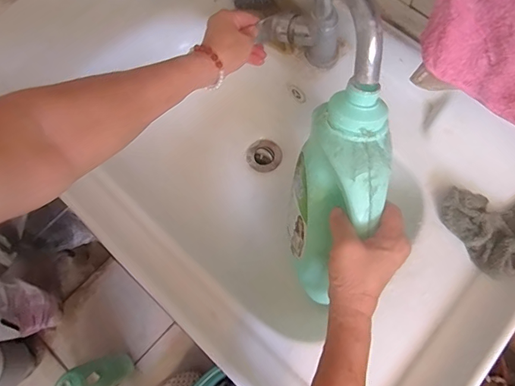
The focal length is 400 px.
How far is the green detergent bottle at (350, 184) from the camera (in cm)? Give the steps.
Endpoints: (357, 85), (319, 305)
True size ≈ 23.6 cm
Apparent size = √((357 − 319)² + (305 − 85)²) = 223 px
Distance = focal length × true size / apparent size = 400 × 23.6 / 223 = 42.3 cm
